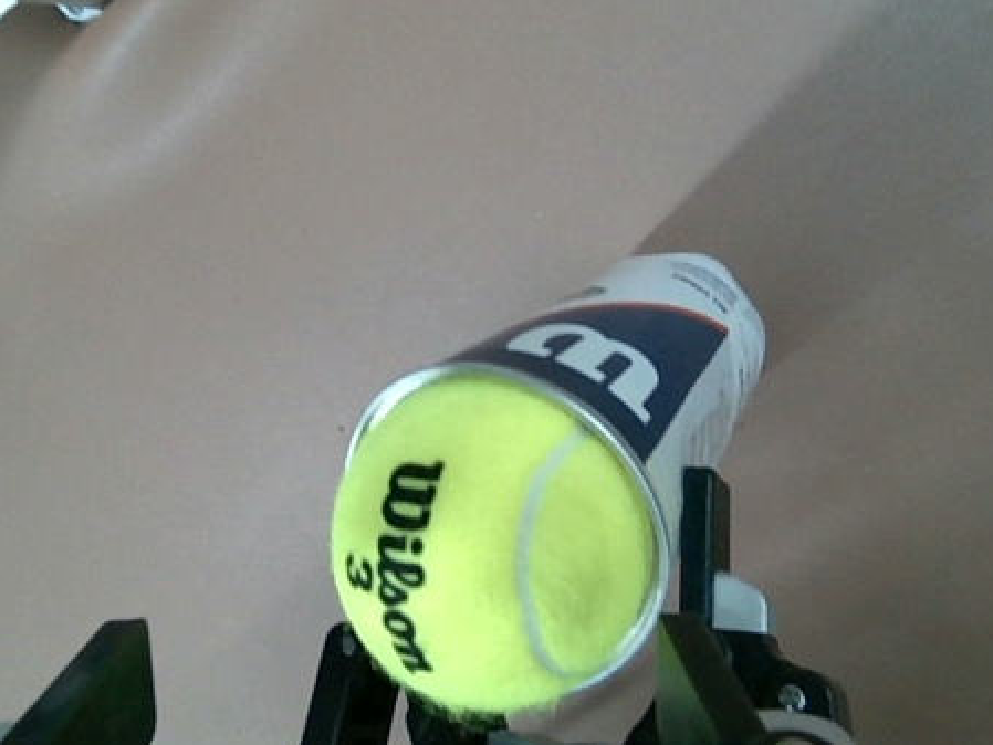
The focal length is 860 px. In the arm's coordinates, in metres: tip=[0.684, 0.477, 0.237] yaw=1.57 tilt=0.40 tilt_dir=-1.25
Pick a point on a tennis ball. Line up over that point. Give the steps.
Tennis ball: pixel (494, 558)
Where the gripper would land: (406, 631)
Error right in the image ~ 0.018 m
Error up in the image ~ 0.018 m
Image right, in the arm's axes = (cos(yaw), sin(yaw)) = (cos(1.57), sin(1.57)) = (0.001, 1.000)
Image up, in the arm's axes = (-sin(yaw), cos(yaw)) = (-1.000, 0.001)
Move = error right * image right + error up * image up = 0.018 * (0.001, 1.000) + 0.018 * (-1.000, 0.001) = (-0.018, 0.018) m
New position = tip + move = (0.684, 0.477) + (-0.018, 0.018) = (0.666, 0.495) m
Length of the move = sqrt((-0.018)**2 + 0.018**2) = 0.025 m
Lined up to begin with (within 0.02 m)? 0.025 >= 0.02, so no
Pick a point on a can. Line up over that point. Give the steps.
Can: pixel (651, 354)
Where the gripper would land: (406, 631)
Error right in the image ~ 0.032 m
Error up in the image ~ 0.037 m
Image right, in the arm's axes = (cos(yaw), sin(yaw)) = (cos(1.57), sin(1.57)) = (0.001, 1.000)
Image up, in the arm's axes = (-sin(yaw), cos(yaw)) = (-1.000, 0.001)
Move = error right * image right + error up * image up = 0.032 * (0.001, 1.000) + 0.037 * (-1.000, 0.001) = (-0.037, 0.032) m
New position = tip + move = (0.684, 0.477) + (-0.037, 0.032) = (0.647, 0.509) m
Length of the move = sqrt((-0.037)**2 + 0.032**2) = 0.049 m
Lined up to begin with (within 0.02 m)? 0.049 >= 0.02, so no
